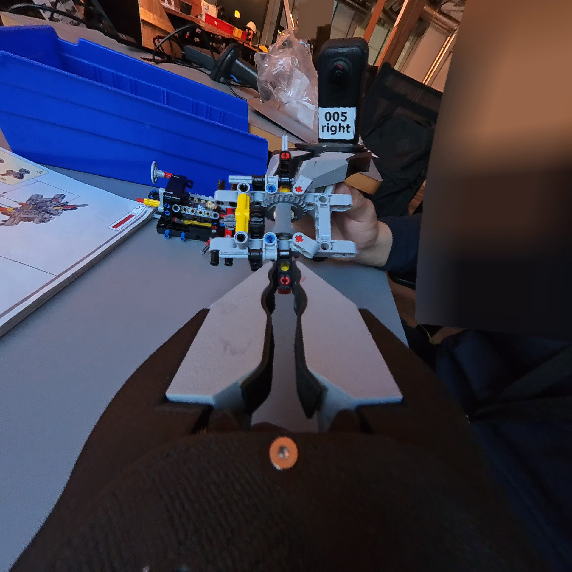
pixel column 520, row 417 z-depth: 0.21 meters
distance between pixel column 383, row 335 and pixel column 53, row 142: 0.39 meters
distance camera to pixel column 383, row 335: 0.08 meters
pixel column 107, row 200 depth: 0.27 meters
